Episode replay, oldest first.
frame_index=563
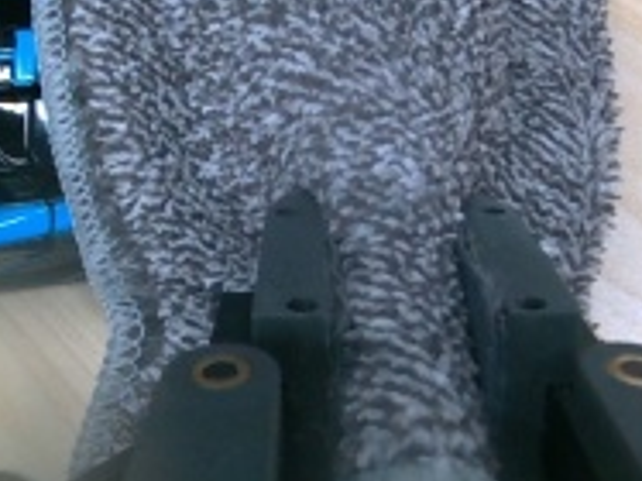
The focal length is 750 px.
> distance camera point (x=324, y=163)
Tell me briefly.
9.1 cm or so.
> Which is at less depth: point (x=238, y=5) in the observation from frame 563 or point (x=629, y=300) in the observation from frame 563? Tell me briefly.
It's point (x=238, y=5) in the observation from frame 563.
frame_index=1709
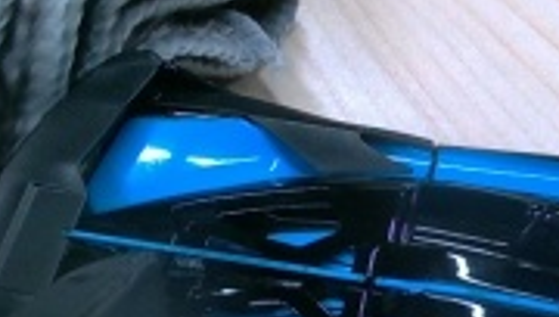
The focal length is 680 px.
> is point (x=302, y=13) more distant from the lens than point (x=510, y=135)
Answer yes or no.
yes
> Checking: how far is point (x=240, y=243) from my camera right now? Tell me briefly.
Point (x=240, y=243) sits about 10.4 cm away.
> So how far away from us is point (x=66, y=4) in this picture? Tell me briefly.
Point (x=66, y=4) sits about 12.7 cm away.
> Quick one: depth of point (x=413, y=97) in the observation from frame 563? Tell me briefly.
It's 9.4 cm away.
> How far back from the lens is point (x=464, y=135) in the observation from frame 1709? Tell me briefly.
I'd say 14.2 cm.
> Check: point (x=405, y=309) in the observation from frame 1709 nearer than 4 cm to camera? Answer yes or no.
no
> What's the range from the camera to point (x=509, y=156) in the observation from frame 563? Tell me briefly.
That's 9.8 cm.
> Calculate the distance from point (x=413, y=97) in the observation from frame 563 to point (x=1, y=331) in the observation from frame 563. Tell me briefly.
Close to 10.1 cm.
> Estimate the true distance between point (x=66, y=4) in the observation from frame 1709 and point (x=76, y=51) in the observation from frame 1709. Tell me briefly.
Straight line: 0.9 cm.
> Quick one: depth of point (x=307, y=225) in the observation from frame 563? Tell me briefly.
It's 8.3 cm away.
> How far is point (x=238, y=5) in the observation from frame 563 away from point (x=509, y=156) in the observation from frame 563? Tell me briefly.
Somewhere around 4.1 cm.
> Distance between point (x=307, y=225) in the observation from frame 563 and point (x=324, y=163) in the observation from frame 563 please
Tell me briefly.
Looks like 1.1 cm.
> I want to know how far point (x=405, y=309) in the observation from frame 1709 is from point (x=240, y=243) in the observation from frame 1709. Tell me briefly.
Close to 2.8 cm.
